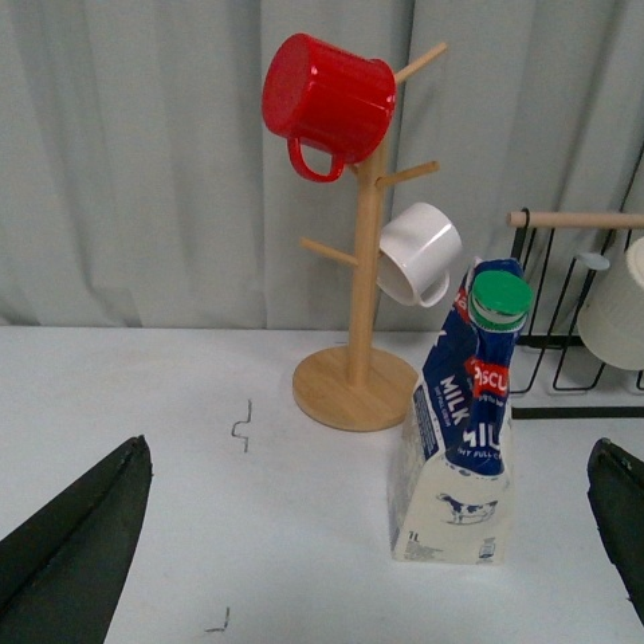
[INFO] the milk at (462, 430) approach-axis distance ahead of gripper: 6 inches
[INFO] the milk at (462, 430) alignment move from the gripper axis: right: 3 inches, then down: 5 inches
